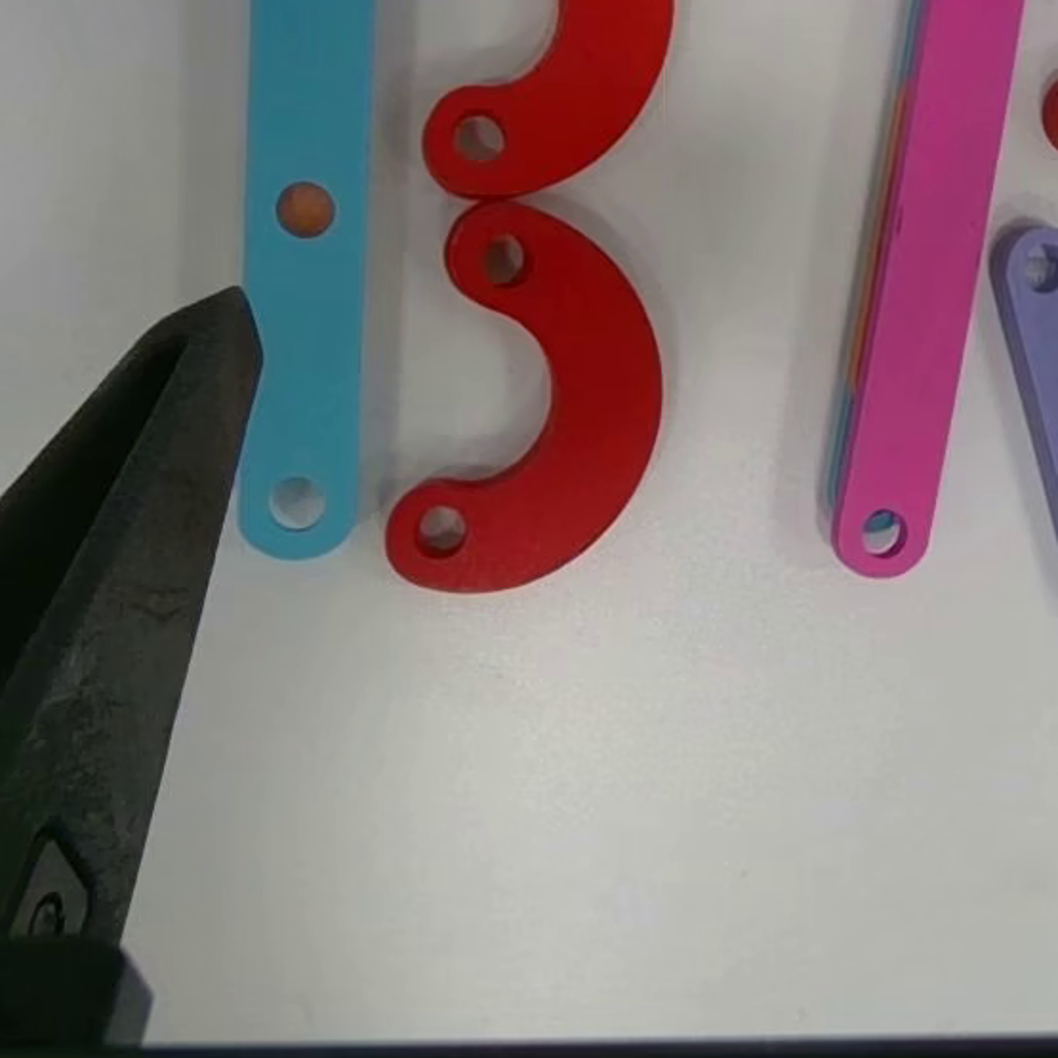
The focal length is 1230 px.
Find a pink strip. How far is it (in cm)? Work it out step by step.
Location: (971, 10)
Endpoints: (880, 233), (980, 249)
Span in pixels = sqrt((980 - 880)**2 + (249 - 233)**2) = 101 px
Actual span ~ 2.0 cm
Distance from the camera = focal length * actual span / span in pixels = 1230 * 2.0 / 101 = 24.4 cm
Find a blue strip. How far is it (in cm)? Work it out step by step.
Location: (309, 42)
Endpoints: (246, 198), (366, 202)
Span in pixels = sqrt((366 - 246)**2 + (202 - 198)**2) = 120 px
Actual span ~ 2.0 cm
Distance from the camera = focal length * actual span / span in pixels = 1230 * 2.0 / 120 = 20.5 cm
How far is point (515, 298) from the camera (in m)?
0.22
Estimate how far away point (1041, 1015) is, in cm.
27.2
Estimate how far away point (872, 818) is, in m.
0.26
